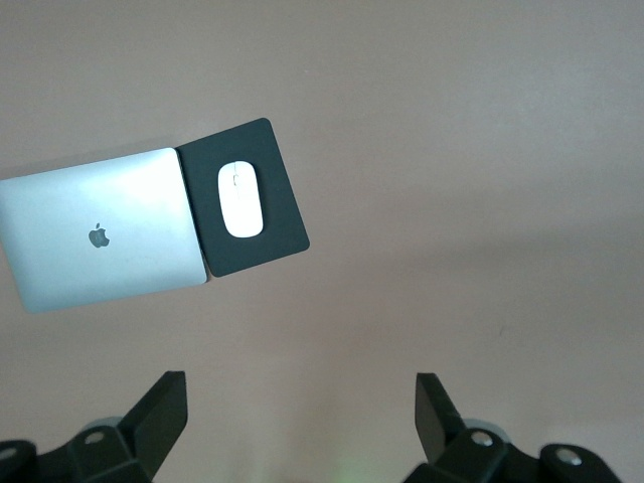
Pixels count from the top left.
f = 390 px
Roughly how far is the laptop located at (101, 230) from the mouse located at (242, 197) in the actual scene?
22.6 centimetres
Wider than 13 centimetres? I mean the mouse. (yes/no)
no
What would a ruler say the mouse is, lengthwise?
11.0 centimetres
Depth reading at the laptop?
59.2 centimetres
